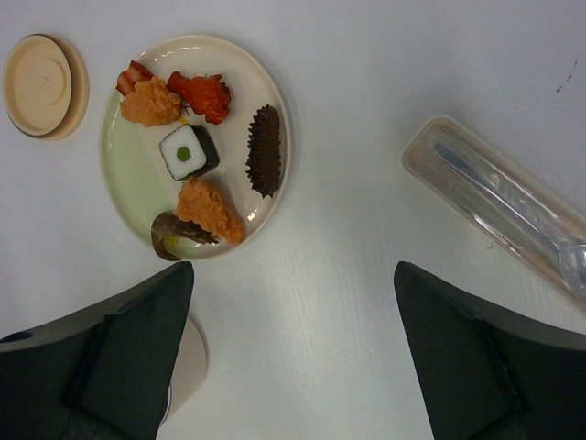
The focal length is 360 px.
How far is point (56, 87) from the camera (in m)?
0.382
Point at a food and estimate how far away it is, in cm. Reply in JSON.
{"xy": [206, 93], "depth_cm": 30.3}
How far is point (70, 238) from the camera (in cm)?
41.2
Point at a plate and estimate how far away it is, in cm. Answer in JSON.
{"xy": [143, 190], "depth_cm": 36.5}
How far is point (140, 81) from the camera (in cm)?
33.3
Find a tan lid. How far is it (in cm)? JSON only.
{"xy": [46, 84], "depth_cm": 38.7}
